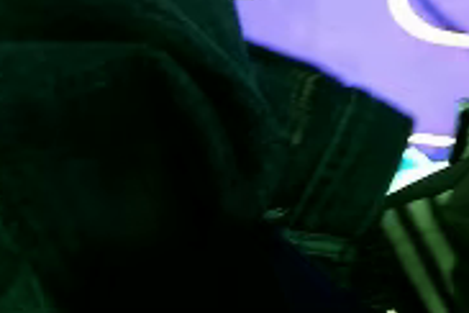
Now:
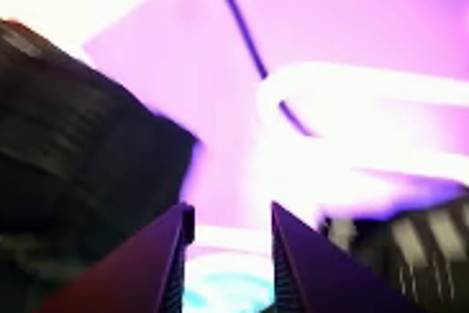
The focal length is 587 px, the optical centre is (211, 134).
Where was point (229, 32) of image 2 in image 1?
out of view
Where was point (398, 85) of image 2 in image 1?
out of view
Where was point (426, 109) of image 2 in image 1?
out of view
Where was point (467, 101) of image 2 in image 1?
out of view
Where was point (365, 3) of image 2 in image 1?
out of view
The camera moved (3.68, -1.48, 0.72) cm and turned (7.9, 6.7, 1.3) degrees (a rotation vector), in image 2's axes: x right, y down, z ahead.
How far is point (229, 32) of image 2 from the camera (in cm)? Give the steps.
Same point in image 1: out of view, so can't triangulate
Estimated depth ≈ 36.9 cm
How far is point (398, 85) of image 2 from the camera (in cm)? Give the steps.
Same point in image 1: out of view, so can't triangulate
Estimated depth ≈ 37.4 cm
